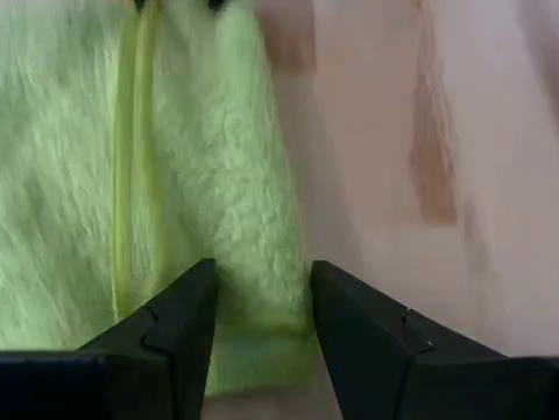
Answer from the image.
### Straight-line distance, gripper fingertips to the microfiber towel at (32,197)? Measure in metres.
0.077 m

